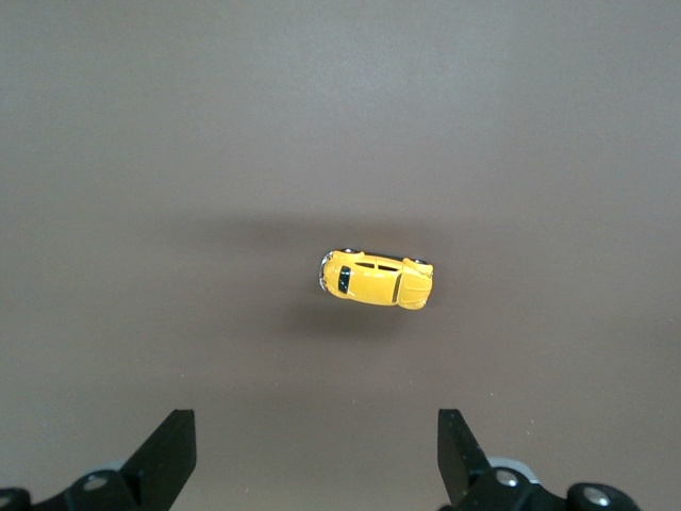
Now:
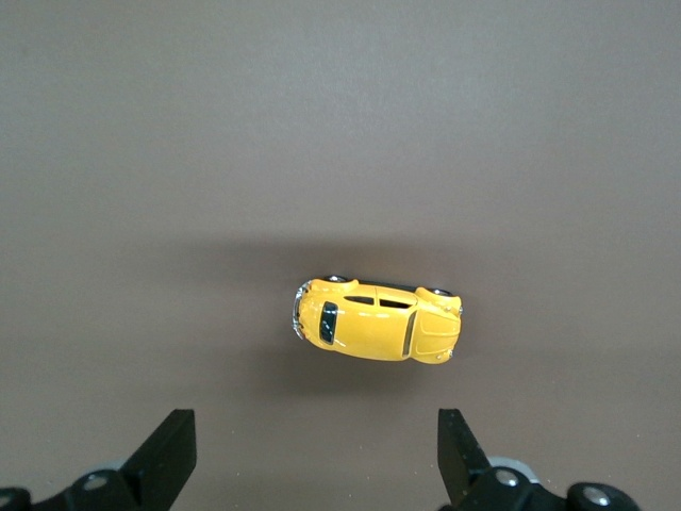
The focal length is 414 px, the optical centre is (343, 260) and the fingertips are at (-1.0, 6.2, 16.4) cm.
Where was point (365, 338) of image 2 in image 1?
[368, 290]
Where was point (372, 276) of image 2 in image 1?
[373, 250]
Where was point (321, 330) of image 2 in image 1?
[339, 285]
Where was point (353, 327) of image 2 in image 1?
[360, 283]
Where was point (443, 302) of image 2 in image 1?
[420, 268]
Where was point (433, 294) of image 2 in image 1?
[414, 262]
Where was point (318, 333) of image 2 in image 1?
[337, 287]
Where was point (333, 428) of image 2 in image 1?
[342, 354]
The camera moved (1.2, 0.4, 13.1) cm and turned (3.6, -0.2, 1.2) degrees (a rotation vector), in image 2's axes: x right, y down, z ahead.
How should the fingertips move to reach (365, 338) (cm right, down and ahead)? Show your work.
In image 1: (368, 290)
Lens distortion: small
With the camera's turn undone = (368, 290) rotated by (-3.6, 0.2, -1.2) degrees = (371, 316)
Shift in y = 316 - 338 = -22 px
Pixels from centre = 316 - 260 = 56 px
Depth = (focal length * move down - pixels from centre * move ahead) / shift = (414 * 0.4 - 56 * 13.1) / (-22) = (165.6 - 733.6) / (-22) = -568 / (-22) = 25.8 cm
Right of the camera = (x - centre x) * depth / focal length = (365 - 343) * 25.8 / 414 = 1.4 cm
Down from the camera = (y - centre y) * depth / focal length = (338 - 260) * 25.8 / 414 = 4.9 cm
Offset = (right, down, depth) - fingertips = (1.4, 4.9, 25.8) - (-1.0, 6.2, 16.4) = (2.4, -1.3, 9.4) cm
Between the fingers? no
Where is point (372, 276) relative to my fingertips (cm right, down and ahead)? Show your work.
In image 1: (373, 250)
Lens distortion: small
With the camera's turn undone = (373, 250) rotated by (-3.6, 0.2, -1.2) degrees = (375, 275)
Shift in x = 375 - 372 = 3 px, too small to triangulate
Depth by eye ≈ 27.7 cm
Right of the camera = (x - centre x) * depth / focal length = (372 - 343) * 27.7 / 414 = 1.9 cm
Down from the camera = (y - centre y) * depth / focal length = (276 - 260) * 27.7 / 414 = 1.1 cm
Offset = (right, down, depth) - fingertips = (1.9, 1.1, 27.7) - (-1.0, 6.2, 16.4) = (2.9, -5.1, 11.3) cm
Between the fingers? no
